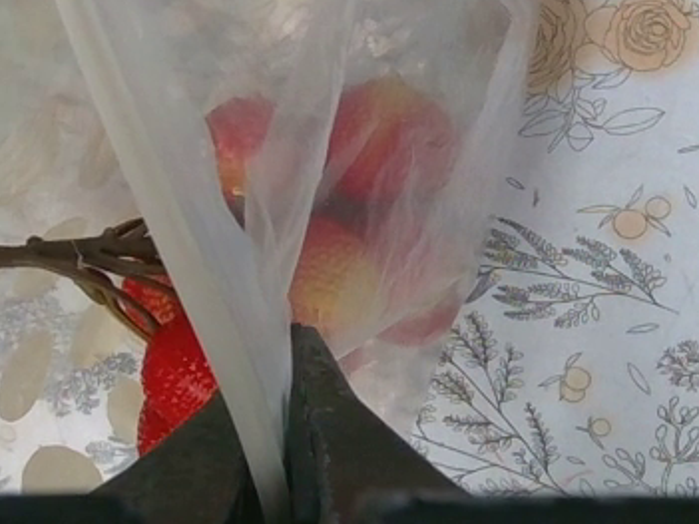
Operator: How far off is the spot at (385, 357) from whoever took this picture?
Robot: 32.2 cm
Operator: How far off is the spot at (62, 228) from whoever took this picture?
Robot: 33.8 cm
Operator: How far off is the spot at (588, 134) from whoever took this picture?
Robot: 31.0 cm
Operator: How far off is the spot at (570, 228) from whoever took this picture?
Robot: 31.6 cm
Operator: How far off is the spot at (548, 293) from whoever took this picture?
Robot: 32.1 cm
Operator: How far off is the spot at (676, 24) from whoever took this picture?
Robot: 30.1 cm
